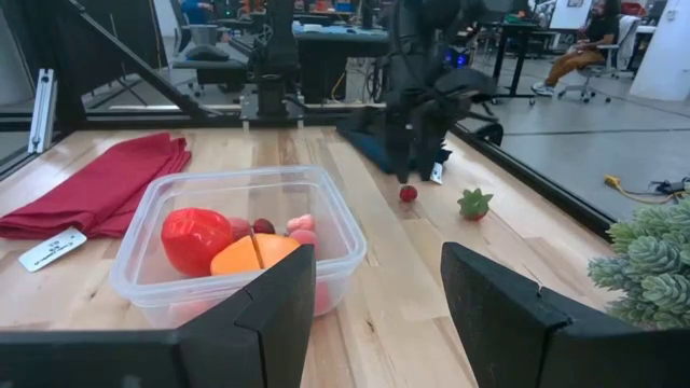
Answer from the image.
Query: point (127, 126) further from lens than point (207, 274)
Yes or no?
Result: yes
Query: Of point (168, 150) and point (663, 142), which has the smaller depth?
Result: point (168, 150)
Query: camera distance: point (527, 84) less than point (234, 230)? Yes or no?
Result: no
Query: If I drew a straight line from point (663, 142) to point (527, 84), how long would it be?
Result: 180.4 cm
